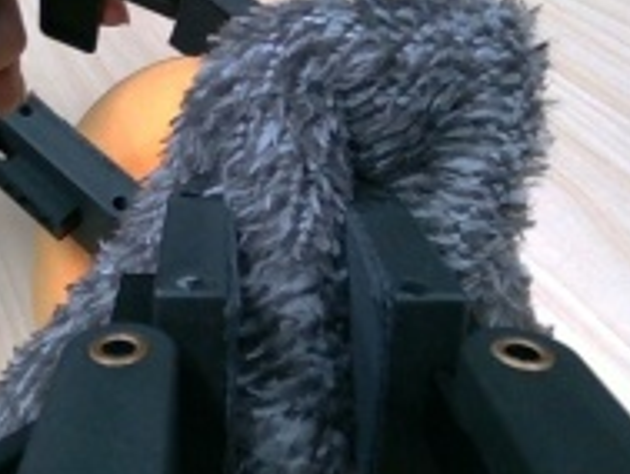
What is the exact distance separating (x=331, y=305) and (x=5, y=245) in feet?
0.765

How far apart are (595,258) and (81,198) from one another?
199mm

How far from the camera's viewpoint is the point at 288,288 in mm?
82

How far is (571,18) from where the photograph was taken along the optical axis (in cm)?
37.2

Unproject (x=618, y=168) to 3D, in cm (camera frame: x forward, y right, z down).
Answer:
(30.5, 11.8, -2.8)

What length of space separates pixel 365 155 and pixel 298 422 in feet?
0.105

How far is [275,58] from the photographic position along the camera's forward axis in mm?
79

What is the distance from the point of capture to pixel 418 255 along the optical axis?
0.077m

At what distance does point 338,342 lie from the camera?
8.4 cm

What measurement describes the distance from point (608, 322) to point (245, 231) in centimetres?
20.6

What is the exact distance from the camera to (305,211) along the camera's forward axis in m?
0.082

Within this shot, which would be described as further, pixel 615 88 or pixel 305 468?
pixel 615 88

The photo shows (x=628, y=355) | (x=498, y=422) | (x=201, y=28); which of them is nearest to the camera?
(x=498, y=422)

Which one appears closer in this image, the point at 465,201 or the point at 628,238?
the point at 465,201

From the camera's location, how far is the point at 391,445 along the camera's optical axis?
76mm

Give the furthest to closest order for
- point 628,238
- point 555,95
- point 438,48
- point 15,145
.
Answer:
point 555,95 > point 628,238 > point 15,145 > point 438,48

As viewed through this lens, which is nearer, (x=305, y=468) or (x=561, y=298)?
(x=305, y=468)

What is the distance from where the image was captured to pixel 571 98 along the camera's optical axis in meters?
0.333

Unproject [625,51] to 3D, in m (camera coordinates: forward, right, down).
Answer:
(0.353, 0.142, -0.086)

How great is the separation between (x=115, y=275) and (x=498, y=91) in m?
0.053

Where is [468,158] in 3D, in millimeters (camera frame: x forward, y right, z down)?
(91, 18, -10)

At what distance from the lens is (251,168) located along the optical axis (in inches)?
3.21
